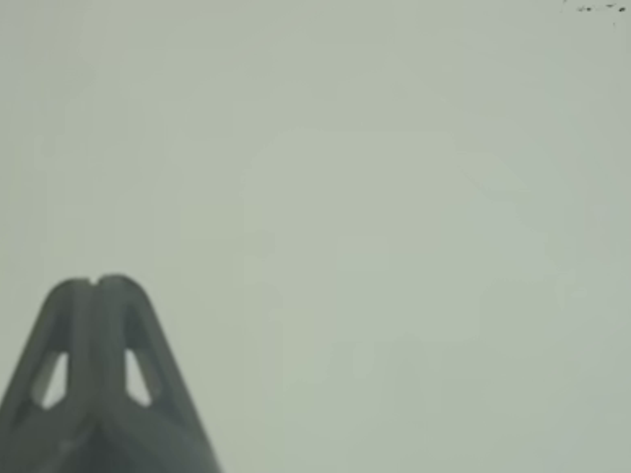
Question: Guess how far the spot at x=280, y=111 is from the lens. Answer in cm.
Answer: About 64.3 cm

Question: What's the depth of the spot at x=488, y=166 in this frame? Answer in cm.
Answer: About 70.8 cm

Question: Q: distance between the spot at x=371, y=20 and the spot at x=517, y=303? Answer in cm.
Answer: About 31.6 cm

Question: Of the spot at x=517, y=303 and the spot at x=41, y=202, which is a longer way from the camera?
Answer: The spot at x=517, y=303

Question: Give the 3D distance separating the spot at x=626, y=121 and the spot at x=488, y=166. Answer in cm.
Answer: About 11.0 cm

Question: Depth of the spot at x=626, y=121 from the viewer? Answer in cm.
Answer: About 70.8 cm

